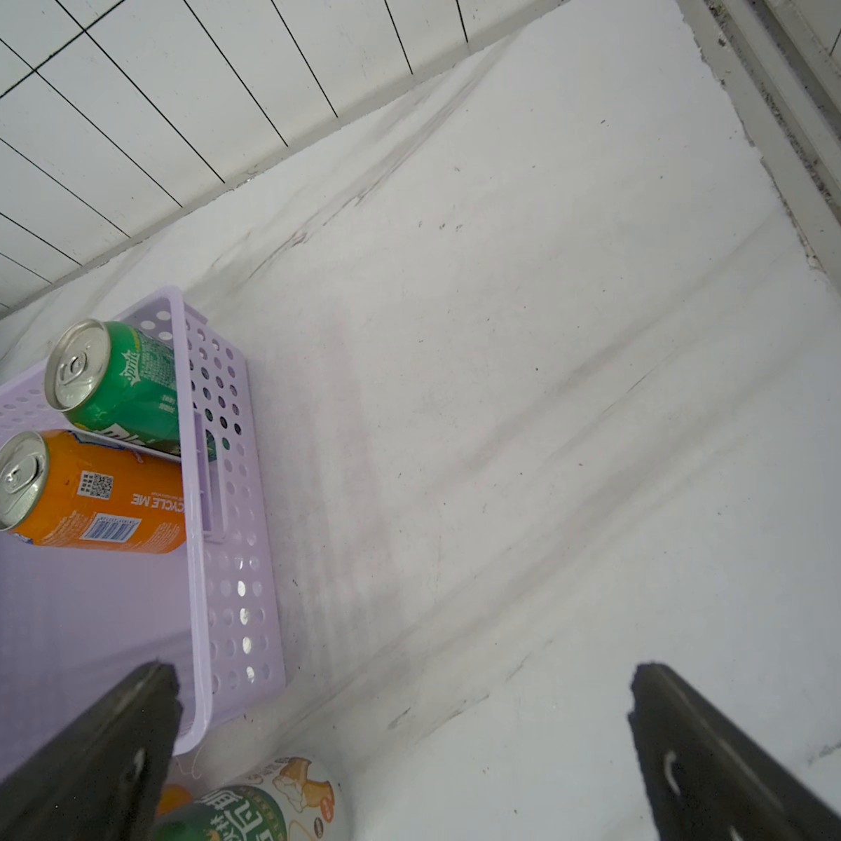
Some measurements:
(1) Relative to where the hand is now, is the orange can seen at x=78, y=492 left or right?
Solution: It's left for the orange can seen at x=78, y=492.
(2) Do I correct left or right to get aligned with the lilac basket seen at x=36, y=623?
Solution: Hmm, left.
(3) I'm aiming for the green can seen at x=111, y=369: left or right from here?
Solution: It's left for the green can seen at x=111, y=369.
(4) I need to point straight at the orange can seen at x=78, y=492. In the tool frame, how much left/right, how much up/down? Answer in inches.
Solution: To line the gripper up with the orange can seen at x=78, y=492 in its own frame, it should move 7.6 in left and 2.8 in down.
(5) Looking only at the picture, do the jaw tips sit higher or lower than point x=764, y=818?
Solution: In the picture, the jaw tips appear higher than point x=764, y=818.
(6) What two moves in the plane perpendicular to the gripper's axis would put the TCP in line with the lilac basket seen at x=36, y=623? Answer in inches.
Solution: Move the gripper 12.2 in left and 9.0 in down.
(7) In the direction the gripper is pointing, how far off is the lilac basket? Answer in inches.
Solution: I'd say 8.5 in.
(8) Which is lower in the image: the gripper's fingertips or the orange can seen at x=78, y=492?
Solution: In the image, the gripper's fingertips appear lower than the orange can seen at x=78, y=492.
